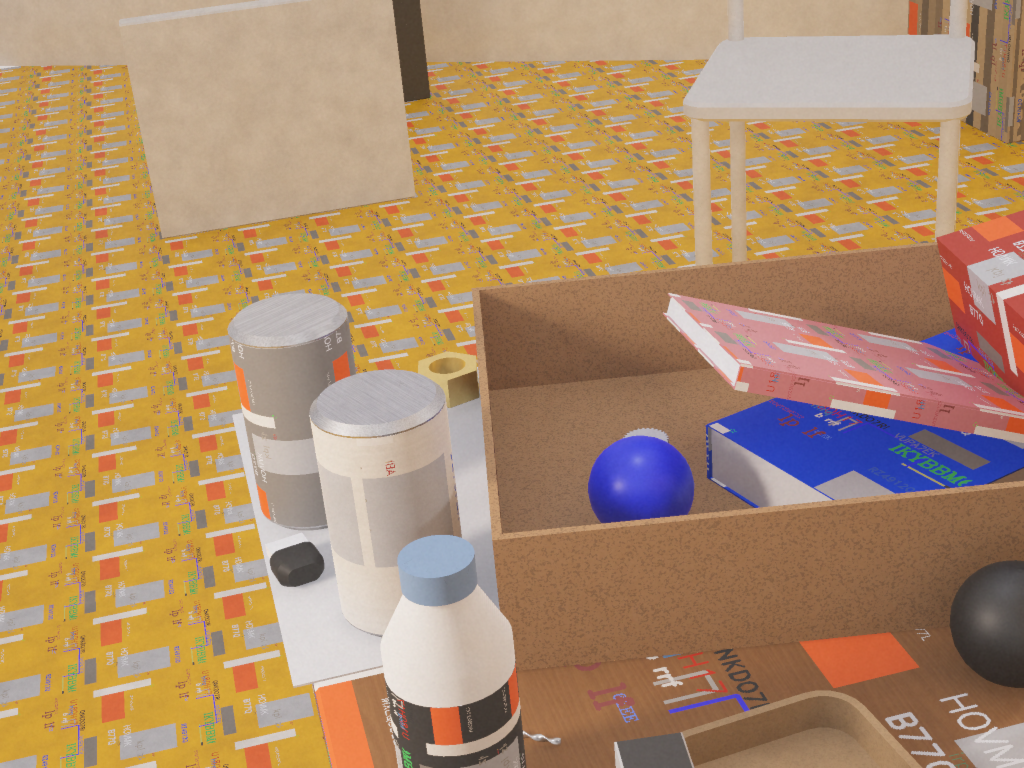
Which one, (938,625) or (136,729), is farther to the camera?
(136,729)

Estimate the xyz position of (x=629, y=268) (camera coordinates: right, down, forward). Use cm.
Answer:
(23.4, -23.0, 292.0)

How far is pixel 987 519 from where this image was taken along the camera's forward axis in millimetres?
682

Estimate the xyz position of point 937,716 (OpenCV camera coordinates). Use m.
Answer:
(0.189, 0.148, 0.653)

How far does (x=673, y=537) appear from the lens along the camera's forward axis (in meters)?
0.677

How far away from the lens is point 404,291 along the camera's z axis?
2.911 metres

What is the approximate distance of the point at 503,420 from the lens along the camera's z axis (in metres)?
0.929

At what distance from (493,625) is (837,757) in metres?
0.171

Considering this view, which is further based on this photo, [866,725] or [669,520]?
[669,520]

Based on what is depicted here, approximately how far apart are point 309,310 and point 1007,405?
0.375 meters

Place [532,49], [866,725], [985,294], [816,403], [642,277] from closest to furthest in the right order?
1. [866,725]
2. [816,403]
3. [985,294]
4. [642,277]
5. [532,49]

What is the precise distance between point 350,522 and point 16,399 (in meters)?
2.072

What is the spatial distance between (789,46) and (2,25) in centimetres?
326.9

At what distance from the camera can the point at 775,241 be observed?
117.42 inches

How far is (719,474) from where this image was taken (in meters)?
0.837

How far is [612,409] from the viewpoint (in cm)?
93.0

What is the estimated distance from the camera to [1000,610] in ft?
2.097
